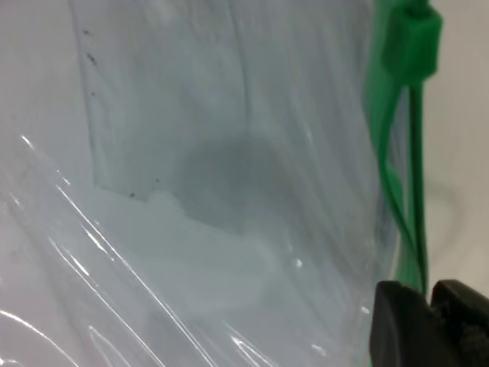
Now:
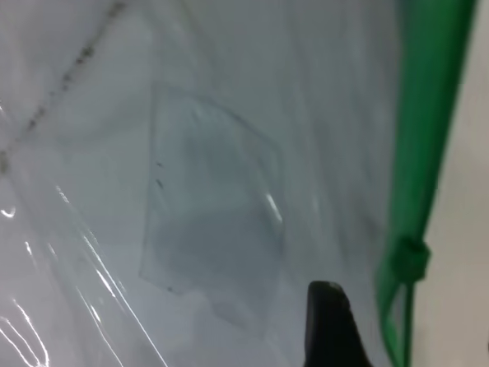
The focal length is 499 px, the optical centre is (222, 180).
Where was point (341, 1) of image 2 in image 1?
out of view
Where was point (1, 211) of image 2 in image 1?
out of view
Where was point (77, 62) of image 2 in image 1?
out of view
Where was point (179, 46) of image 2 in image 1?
out of view
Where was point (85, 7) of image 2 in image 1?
out of view
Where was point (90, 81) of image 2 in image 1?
out of view
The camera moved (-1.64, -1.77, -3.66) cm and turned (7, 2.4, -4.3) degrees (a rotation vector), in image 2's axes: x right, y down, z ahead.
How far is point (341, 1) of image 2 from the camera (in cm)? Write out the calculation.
Match in image 1: out of view, so can't triangulate
Depth by eye ≈ 29.5 cm
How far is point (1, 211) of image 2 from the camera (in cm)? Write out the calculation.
Match in image 1: out of view, so can't triangulate
Depth by eye ≈ 26.3 cm
